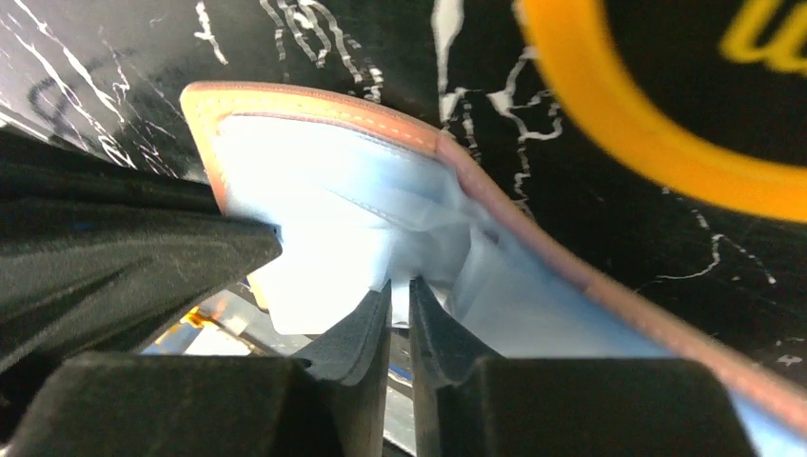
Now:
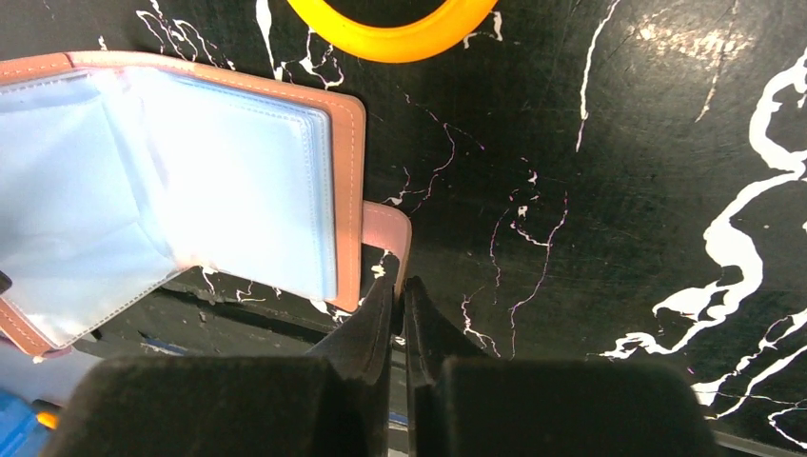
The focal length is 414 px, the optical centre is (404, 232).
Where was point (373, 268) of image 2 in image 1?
hidden
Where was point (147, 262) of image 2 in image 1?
hidden
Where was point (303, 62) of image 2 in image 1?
[495, 96]
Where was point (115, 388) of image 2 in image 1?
on the gripper
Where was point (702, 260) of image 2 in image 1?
out of view
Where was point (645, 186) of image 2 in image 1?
out of view
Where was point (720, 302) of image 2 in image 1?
out of view
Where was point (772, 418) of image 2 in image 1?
out of view
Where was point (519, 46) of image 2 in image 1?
out of view
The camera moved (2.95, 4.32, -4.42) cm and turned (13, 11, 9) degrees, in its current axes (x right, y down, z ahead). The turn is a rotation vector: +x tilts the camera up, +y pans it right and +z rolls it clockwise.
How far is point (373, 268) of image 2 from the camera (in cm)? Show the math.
Same point in image 1: hidden, so can't triangulate
Depth ≈ 17.9 cm
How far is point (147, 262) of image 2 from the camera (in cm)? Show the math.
Same point in image 1: hidden, so can't triangulate
Depth ≈ 17.6 cm
